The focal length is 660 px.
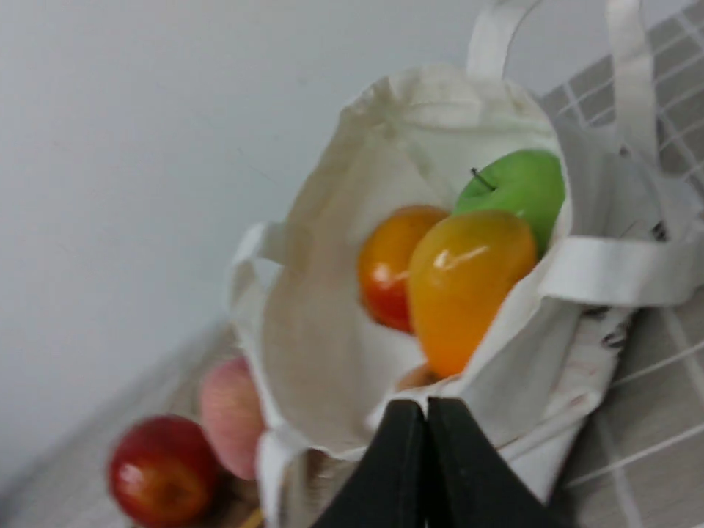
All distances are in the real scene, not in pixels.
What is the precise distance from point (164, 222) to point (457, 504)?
0.651m

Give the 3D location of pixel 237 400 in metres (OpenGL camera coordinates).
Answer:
(-0.074, -0.088, -0.437)

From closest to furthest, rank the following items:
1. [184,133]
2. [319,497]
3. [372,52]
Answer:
[319,497], [372,52], [184,133]

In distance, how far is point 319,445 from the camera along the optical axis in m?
0.333

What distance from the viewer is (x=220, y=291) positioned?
2.460 feet

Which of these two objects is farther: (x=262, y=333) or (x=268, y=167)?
(x=268, y=167)

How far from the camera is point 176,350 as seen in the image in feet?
2.685

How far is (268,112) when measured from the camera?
605 mm

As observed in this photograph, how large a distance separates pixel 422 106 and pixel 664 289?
0.184m

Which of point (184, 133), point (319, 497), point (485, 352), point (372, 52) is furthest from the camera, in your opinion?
point (184, 133)

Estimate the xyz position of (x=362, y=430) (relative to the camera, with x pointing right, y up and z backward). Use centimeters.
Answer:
(0.6, -9.6, -38.1)

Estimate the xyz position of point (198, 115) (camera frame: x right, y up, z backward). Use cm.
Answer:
(-13.7, 13.3, -61.4)

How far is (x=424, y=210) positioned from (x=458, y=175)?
32 millimetres

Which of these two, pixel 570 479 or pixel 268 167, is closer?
pixel 570 479

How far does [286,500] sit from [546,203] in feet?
0.683

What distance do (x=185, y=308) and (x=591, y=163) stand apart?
570 millimetres

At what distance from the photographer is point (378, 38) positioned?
0.552 metres

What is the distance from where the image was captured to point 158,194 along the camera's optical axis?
26.49 inches

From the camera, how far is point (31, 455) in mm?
988

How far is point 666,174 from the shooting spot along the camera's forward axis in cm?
37.3

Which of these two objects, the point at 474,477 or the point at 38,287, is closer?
the point at 474,477

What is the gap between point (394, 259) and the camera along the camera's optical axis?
0.385 meters

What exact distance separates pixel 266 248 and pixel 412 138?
0.363 ft
